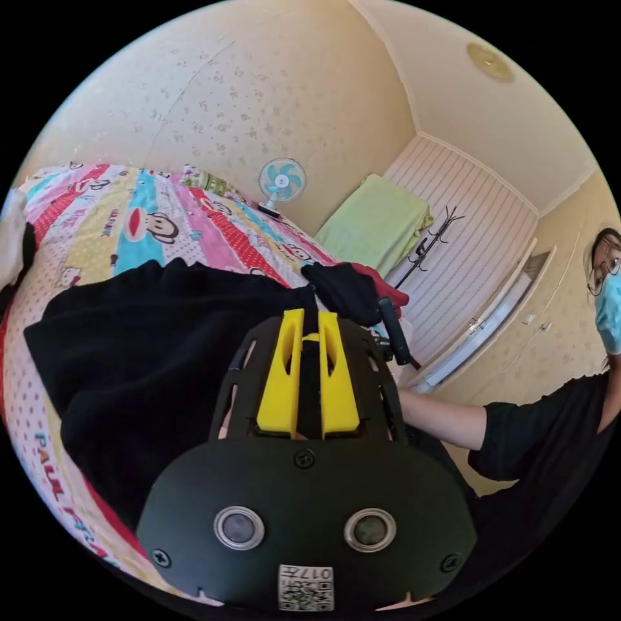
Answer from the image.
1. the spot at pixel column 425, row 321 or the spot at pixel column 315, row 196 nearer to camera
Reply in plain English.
I'd say the spot at pixel column 315, row 196.
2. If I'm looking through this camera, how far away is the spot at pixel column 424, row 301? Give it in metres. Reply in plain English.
About 2.53 m.
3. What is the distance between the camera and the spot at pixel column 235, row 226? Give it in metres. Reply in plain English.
The spot at pixel column 235, row 226 sits about 0.79 m away.
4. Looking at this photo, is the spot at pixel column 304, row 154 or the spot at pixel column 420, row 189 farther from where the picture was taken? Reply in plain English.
That would be the spot at pixel column 420, row 189.
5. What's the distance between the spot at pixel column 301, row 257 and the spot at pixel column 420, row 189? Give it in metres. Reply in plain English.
I get 2.86 m.
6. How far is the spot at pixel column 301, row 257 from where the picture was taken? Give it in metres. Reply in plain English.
0.99 m or so.
